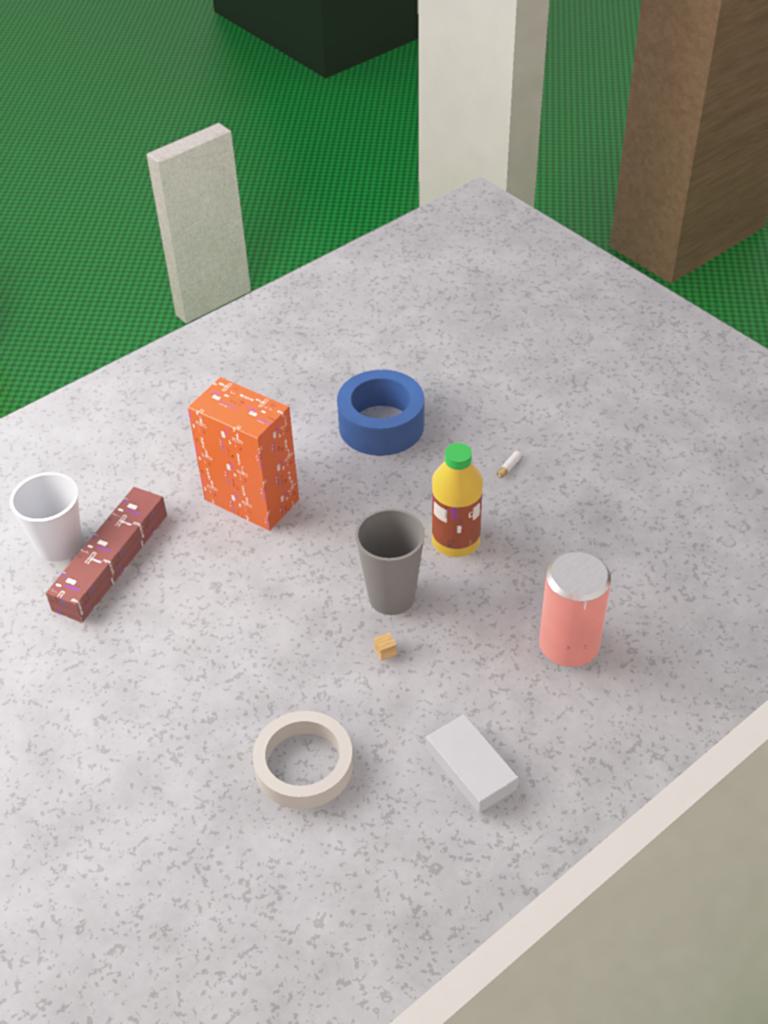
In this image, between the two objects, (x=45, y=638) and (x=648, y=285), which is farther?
(x=648, y=285)

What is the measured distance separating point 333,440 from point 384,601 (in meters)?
0.295

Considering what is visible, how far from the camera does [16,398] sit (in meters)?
2.913

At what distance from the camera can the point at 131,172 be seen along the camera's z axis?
11.644 ft

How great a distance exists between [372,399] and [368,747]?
1.705 ft

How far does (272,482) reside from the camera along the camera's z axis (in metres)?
1.470

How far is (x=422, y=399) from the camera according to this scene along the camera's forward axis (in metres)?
1.595

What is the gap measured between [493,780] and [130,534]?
0.518 meters

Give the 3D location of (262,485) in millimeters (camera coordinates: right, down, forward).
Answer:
(-140, -31, 1456)

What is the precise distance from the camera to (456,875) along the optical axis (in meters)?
1.207

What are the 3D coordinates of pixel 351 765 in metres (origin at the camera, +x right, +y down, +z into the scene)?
(-0.033, 0.256, 1.277)

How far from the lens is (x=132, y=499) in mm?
1507

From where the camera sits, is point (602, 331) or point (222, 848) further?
point (602, 331)

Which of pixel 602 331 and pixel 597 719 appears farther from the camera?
pixel 602 331

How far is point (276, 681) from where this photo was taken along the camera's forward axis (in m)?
1.365

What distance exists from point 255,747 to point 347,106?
2.876m

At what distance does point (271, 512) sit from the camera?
149.7 cm
